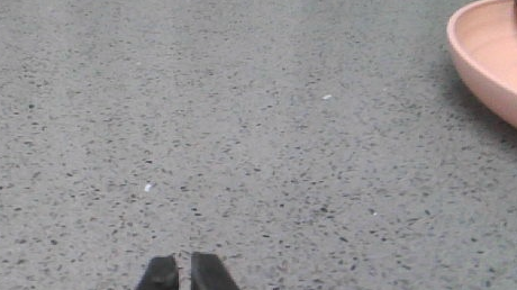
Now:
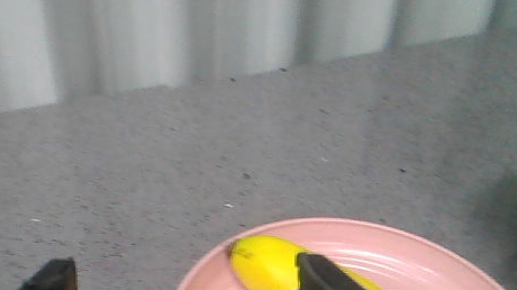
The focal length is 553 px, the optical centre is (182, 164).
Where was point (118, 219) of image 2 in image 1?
out of view
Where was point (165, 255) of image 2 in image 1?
[427, 20]
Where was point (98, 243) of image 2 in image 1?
[354, 3]
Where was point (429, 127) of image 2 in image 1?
out of view
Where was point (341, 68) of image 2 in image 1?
out of view
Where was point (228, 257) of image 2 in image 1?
out of view
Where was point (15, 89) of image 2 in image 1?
out of view
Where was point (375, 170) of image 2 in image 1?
out of view
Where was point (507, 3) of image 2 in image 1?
out of view
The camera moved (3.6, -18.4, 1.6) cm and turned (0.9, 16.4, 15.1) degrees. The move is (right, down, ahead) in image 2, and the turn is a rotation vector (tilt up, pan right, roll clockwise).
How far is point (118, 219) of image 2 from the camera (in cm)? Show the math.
Match in image 1: out of view, so can't triangulate
Estimated depth ≈ 43.6 cm
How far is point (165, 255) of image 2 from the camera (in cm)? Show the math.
Match in image 1: (427, 20)
Lens distortion: small
Corrected for the turn = (427, 20) rotated by (-0.9, -16.4, -15.1) degrees = (216, 4)
Parallax in y = 4 - 255 = -251 px
Pixels from centre = 4 - 164 = -160 px
Depth = (focal length × move down - pixels from centre × move ahead) / parallax = (553 × (-18.4) - (-160) × 1.6) / (-251) = (-10175.2 - (-256)) / (-251) = -9919.2 / (-251) = 39.5 cm
